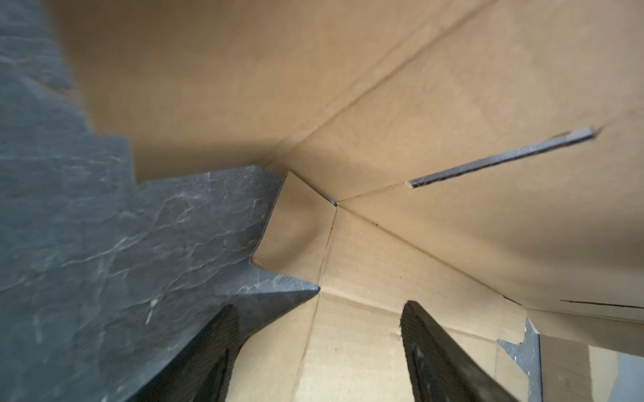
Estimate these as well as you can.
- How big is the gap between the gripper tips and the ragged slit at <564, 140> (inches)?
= 3.9
